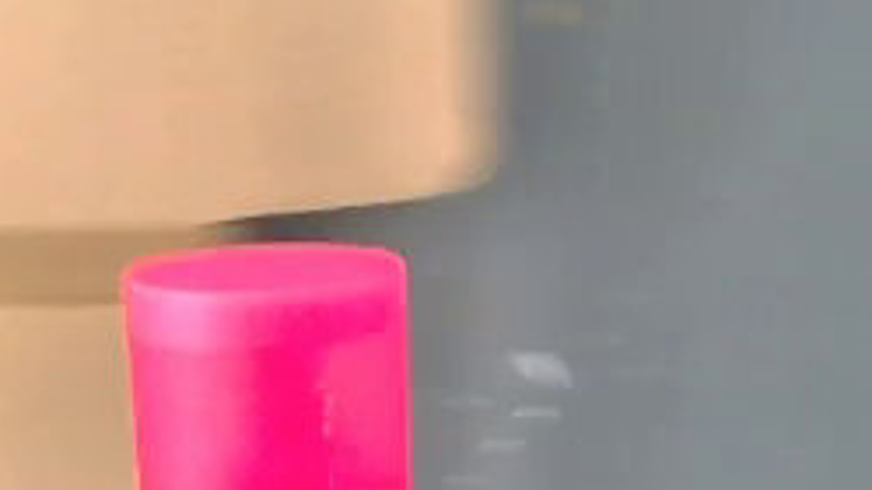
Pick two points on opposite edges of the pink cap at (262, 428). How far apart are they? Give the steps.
Actual size: about 2.5 cm
Edges: (137, 434), (406, 423)
Size in pixels = sqrt((406 - 137)^2 + (434 - 423)^2) = 269 px
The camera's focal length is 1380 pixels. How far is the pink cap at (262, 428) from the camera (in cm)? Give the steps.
Depth = focal length * actual size / size in pixels = 1380 * 2.5 / 269 = 12.8 cm
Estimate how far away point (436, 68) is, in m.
0.26
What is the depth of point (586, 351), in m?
0.34
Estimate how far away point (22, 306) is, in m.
0.35
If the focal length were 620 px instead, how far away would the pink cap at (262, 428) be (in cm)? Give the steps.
Depth = focal length * actual size / size in pixels = 620 * 2.5 / 269 = 5.8 cm
